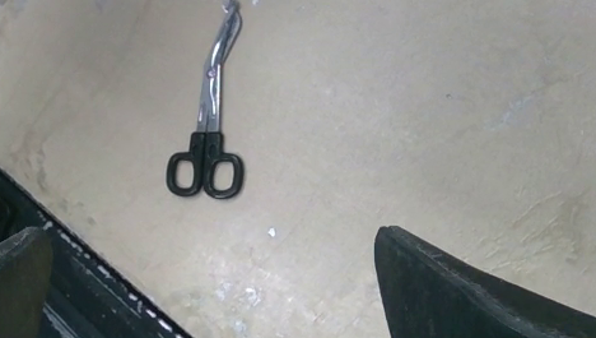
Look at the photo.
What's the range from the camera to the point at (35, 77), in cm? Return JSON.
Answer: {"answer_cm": 48.2}
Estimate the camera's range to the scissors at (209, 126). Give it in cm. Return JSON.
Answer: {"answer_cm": 39.9}
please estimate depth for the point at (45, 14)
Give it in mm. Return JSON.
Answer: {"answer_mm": 485}
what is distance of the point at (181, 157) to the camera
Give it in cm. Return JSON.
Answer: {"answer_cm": 40.5}
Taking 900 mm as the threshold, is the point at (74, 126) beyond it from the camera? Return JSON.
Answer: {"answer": false}
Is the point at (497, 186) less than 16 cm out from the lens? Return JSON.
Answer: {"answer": false}
